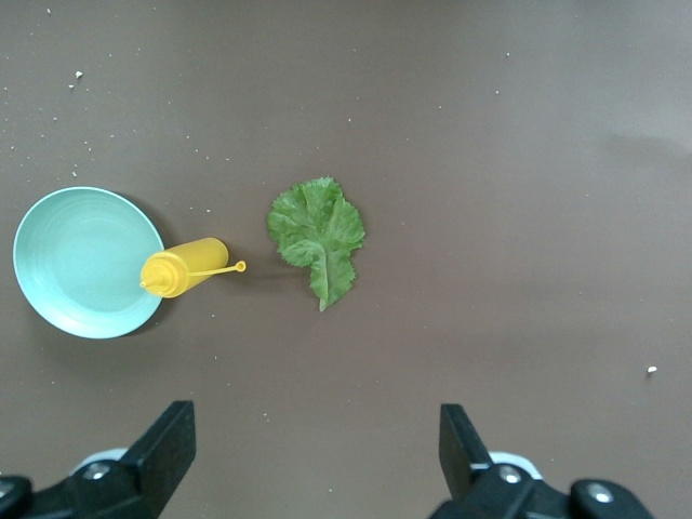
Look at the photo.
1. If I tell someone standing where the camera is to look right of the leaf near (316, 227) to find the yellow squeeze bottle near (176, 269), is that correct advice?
no
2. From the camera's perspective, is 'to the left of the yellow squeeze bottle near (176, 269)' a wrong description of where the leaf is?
yes
